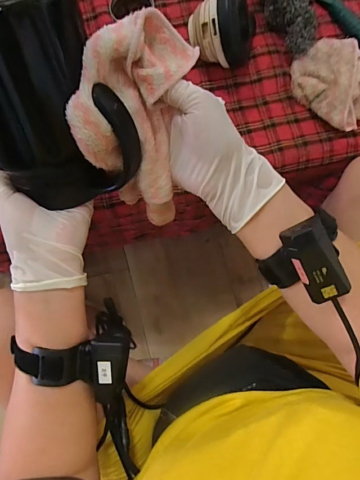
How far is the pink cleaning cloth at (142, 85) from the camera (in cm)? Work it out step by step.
Edge pixels: (154, 7), (124, 201)
Actual span ≈ 17.6 cm
Span in pixels = √((154 - 124)² + (201 - 7)²) = 196 px
Focal length ≈ 340 px
Depth = focal length · actual span / span in pixels = 340 · 17.6 / 196 = 30.5 cm
